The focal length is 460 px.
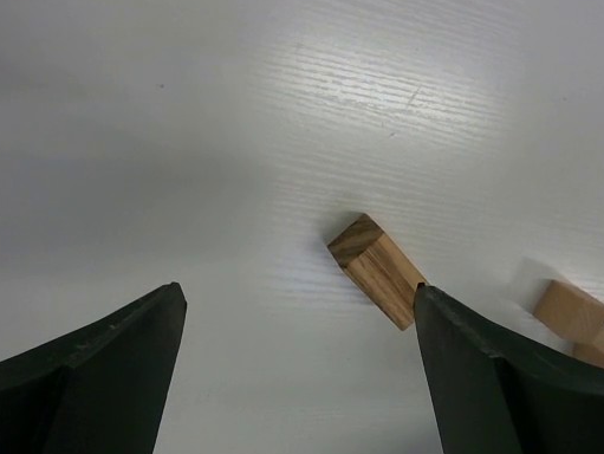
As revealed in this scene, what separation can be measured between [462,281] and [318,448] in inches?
6.04

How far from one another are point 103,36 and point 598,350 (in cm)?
36.4

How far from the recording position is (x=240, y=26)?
0.21 metres

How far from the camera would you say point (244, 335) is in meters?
0.27

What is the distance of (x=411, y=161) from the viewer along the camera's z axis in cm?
25.4

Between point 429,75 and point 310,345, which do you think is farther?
point 310,345

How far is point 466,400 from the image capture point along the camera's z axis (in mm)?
94

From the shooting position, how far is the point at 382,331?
0.964ft

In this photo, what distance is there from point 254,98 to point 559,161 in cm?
18.9

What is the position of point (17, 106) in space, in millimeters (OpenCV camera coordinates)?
(-121, -51, 201)

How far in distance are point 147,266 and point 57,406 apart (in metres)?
0.17

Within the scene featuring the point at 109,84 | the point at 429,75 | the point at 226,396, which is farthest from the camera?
the point at 226,396

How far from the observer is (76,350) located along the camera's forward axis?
90 millimetres

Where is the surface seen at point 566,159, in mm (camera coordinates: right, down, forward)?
(162, -42, 277)

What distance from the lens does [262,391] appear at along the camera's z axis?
0.29 m

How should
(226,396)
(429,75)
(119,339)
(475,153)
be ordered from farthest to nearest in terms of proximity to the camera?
(226,396) → (475,153) → (429,75) → (119,339)

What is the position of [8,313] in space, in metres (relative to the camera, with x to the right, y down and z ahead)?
(-0.147, 0.044, 0.234)

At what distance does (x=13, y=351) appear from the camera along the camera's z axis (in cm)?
24.2

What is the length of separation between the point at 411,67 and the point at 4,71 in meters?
0.18

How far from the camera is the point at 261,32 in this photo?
0.21 meters

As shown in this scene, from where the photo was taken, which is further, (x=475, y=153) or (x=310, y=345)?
(x=310, y=345)

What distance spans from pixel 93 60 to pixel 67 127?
0.103 feet

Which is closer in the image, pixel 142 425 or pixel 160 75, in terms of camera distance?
pixel 142 425
